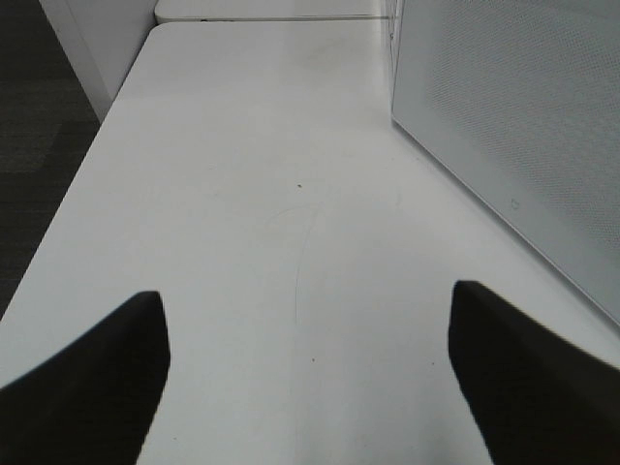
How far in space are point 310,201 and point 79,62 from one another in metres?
0.316

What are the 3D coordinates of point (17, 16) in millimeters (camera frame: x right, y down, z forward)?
(-1335, -894, 2217)

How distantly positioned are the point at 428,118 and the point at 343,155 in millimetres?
96

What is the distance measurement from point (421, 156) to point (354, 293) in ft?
0.599

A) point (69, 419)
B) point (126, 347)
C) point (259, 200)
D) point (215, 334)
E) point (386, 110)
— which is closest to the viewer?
point (69, 419)

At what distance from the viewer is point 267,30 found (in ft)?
2.256

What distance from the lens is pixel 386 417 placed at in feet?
1.123

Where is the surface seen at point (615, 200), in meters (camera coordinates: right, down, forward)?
(0.209, -0.008, 0.328)

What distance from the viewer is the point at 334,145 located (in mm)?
527

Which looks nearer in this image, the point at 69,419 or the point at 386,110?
the point at 69,419

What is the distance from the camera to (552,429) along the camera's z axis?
0.252 feet

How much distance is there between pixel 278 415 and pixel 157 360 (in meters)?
0.259

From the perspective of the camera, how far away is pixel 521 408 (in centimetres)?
8.8

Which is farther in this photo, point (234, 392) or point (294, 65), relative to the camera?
point (294, 65)

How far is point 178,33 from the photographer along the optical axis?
0.695 meters

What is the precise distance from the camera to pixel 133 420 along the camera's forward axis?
0.101m

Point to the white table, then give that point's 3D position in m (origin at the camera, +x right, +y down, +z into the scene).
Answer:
[272, 174], at (-0.038, -0.038, 0.503)

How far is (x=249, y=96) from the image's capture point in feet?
1.944
